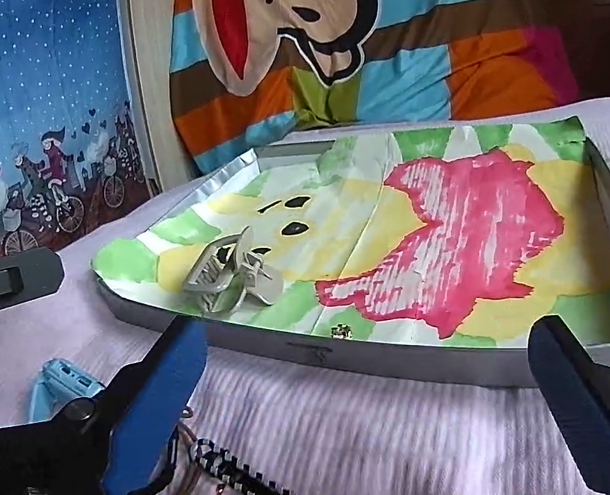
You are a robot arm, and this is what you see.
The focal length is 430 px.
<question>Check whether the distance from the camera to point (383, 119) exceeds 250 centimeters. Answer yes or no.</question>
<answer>no</answer>
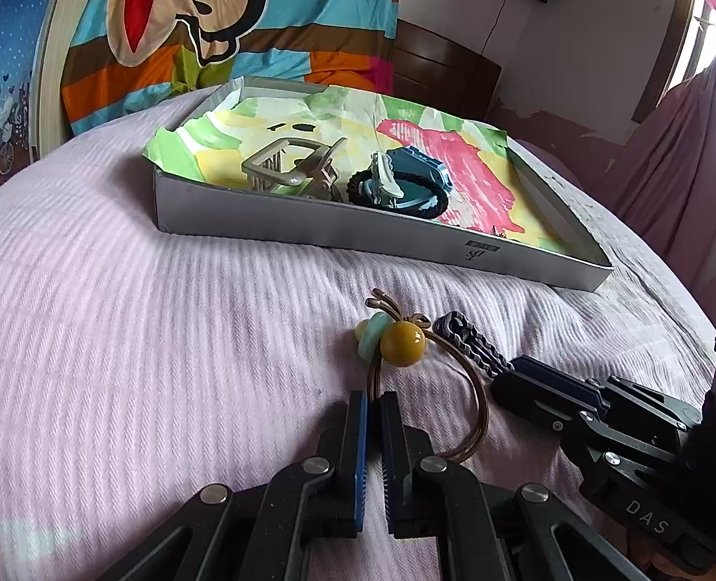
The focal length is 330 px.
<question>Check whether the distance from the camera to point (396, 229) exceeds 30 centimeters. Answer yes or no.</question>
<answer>no</answer>
